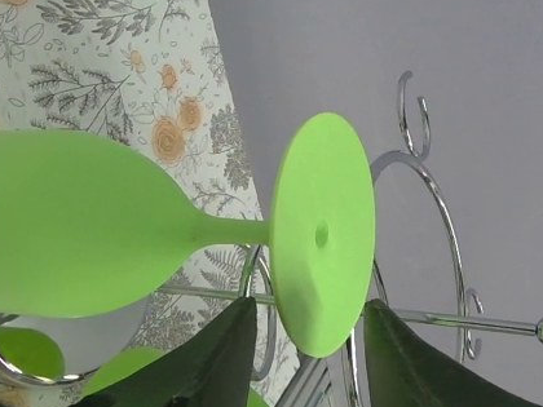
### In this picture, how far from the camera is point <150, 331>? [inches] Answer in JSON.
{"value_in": 16.8}

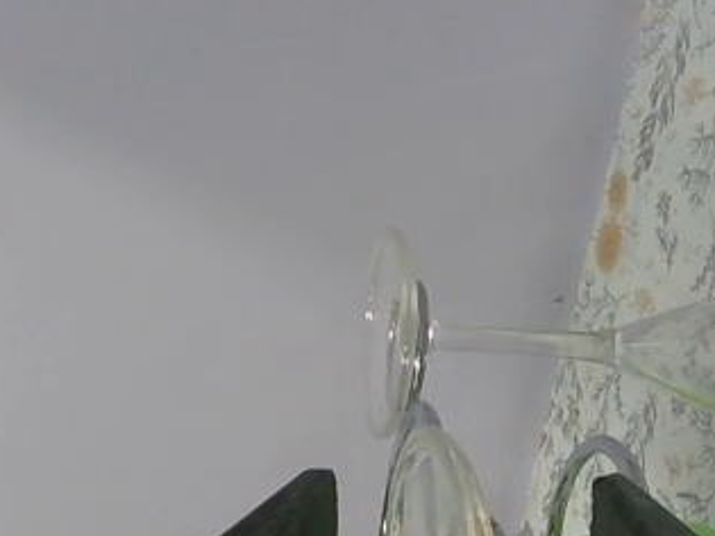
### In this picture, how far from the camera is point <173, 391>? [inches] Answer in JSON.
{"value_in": 27.0}

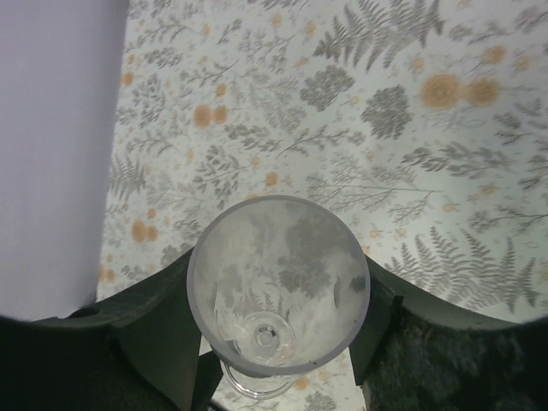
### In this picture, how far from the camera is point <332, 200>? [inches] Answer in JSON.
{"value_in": 17.3}

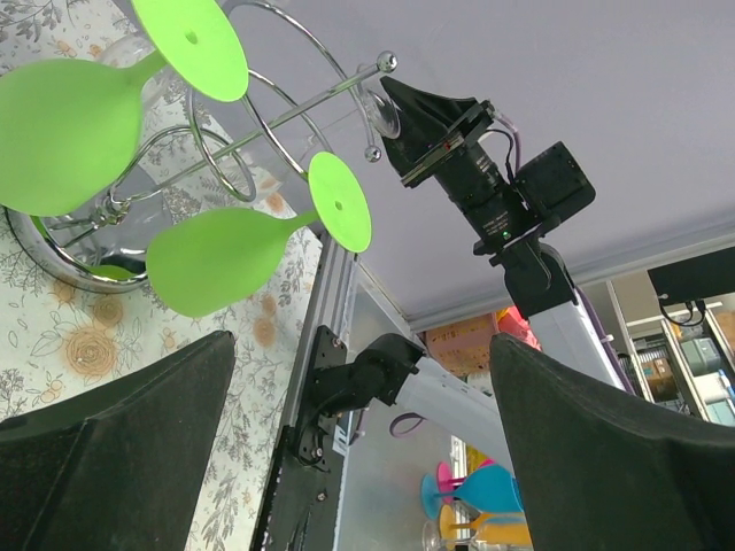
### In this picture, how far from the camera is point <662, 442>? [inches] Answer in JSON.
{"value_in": 2.4}

